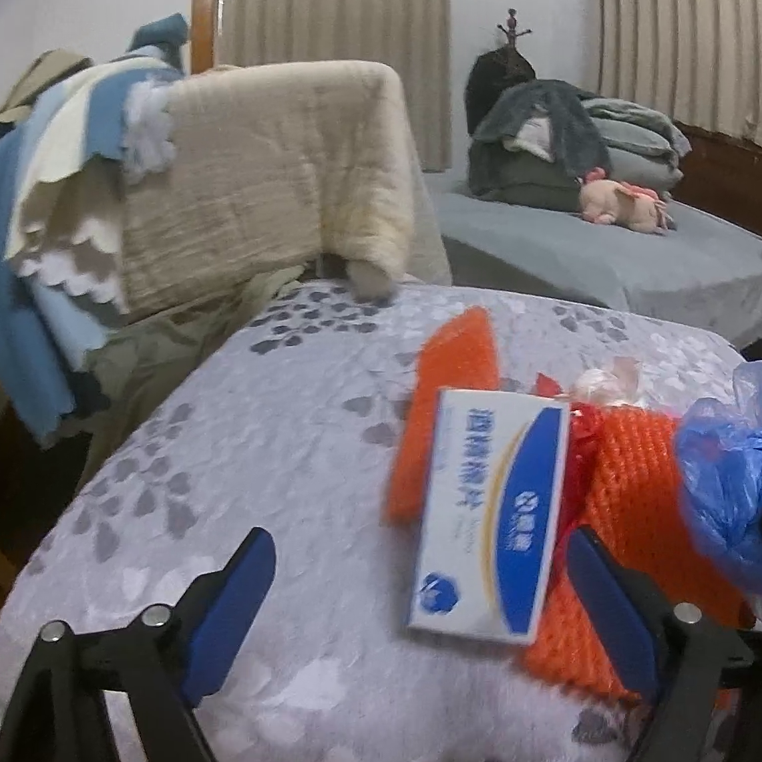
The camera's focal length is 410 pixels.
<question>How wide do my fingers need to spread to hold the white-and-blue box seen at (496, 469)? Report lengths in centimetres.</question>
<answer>Close to 5.4 centimetres.</answer>
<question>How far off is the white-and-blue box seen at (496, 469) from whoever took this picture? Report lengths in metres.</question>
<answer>0.161 metres from the camera.</answer>
